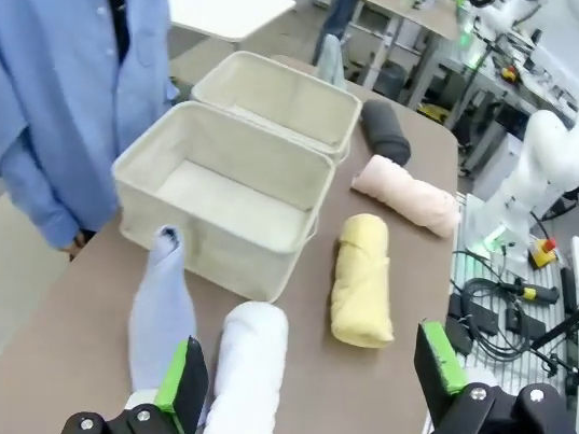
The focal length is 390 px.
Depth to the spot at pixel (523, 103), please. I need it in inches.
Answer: 83.6
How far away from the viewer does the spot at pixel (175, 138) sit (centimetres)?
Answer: 65.6
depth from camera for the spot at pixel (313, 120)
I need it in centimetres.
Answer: 83.7
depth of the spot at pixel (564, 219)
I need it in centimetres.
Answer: 269.3
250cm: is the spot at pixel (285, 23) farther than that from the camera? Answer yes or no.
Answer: yes
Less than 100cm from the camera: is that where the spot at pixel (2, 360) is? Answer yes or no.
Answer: yes
